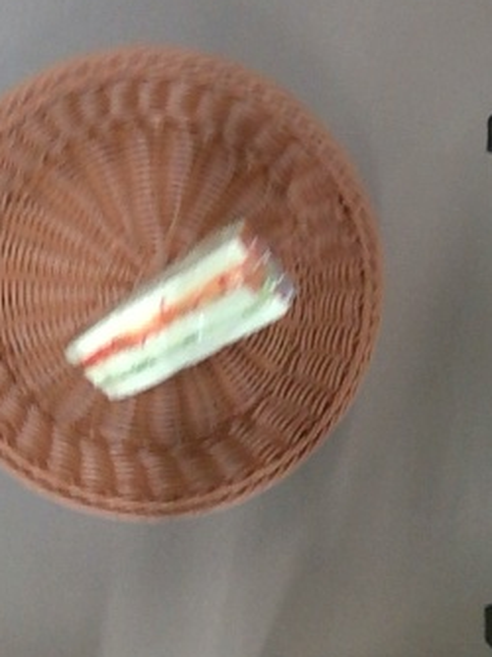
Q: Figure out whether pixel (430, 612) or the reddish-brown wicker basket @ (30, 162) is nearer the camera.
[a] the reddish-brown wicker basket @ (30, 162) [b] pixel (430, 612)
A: a
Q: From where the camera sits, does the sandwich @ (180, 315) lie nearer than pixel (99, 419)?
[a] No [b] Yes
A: b
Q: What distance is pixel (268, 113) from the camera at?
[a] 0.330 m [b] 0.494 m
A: b
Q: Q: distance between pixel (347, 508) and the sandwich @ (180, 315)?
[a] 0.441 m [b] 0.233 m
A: b
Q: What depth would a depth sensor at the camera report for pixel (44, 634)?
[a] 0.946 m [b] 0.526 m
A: b
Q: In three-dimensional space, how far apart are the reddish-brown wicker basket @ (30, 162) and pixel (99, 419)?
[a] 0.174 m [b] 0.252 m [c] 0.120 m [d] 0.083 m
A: a
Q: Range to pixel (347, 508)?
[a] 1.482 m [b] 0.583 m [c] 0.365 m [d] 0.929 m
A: b
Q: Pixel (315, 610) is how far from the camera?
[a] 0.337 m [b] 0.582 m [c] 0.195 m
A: b
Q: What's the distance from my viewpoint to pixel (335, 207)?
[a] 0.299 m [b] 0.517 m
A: b
